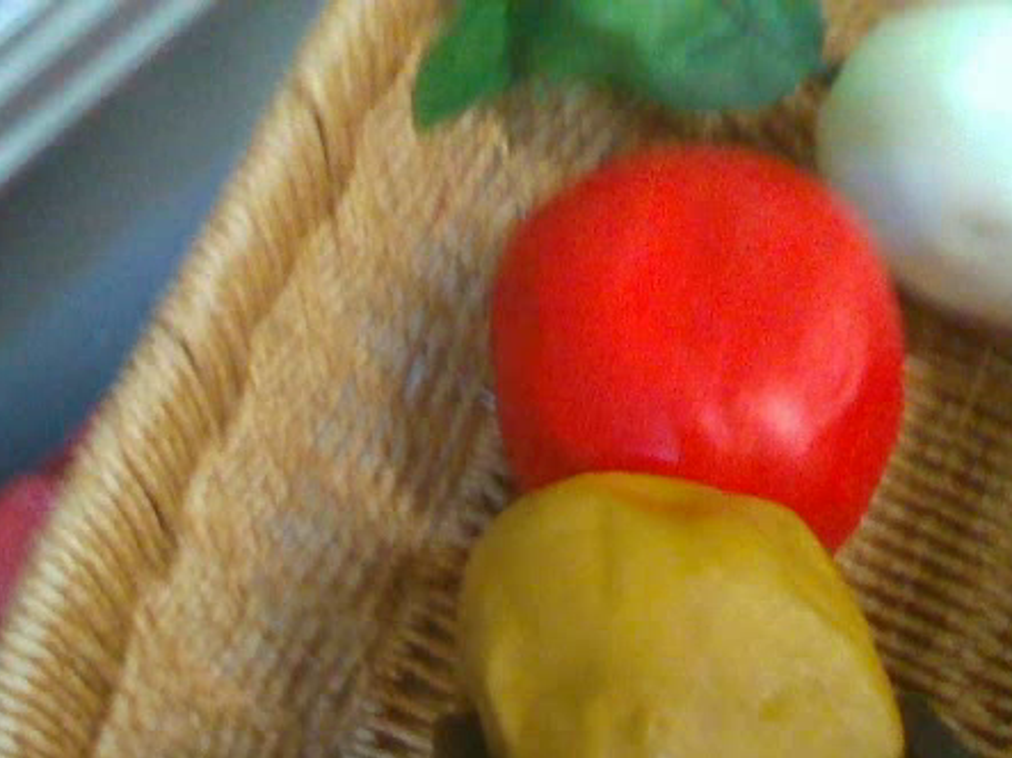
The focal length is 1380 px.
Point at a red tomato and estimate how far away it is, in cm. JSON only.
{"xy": [695, 318], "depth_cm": 22.1}
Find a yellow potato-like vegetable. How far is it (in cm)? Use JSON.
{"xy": [691, 720], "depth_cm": 15.6}
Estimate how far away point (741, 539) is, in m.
0.174
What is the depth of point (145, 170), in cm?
54.3
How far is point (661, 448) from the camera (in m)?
0.217
